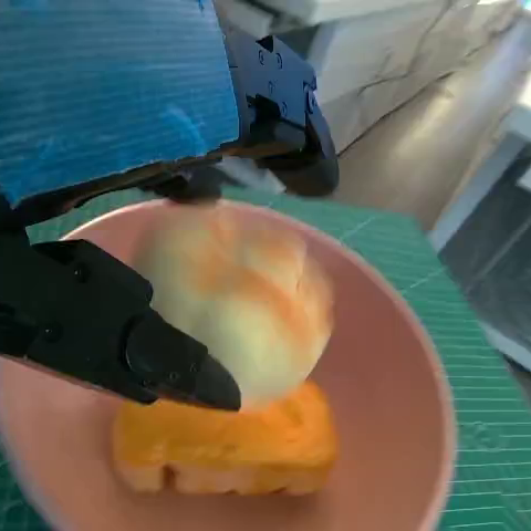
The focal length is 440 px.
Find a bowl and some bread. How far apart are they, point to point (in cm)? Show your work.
Bowl: pixel (379, 376), depth ~ 24.5 cm
Bread: pixel (279, 447), depth ~ 20.9 cm
Difference across the image ~ 6.5 cm
Depth difference = 24.5 - 20.9 = 3.6 cm
Straight-line distance = sqrt(difference across the image**2 + depth difference**2) = sqrt(6.5**2 + 3.6**2) = 7.4 cm
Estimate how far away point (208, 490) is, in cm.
20.5
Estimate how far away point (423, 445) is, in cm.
20.2
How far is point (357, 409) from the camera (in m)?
0.244
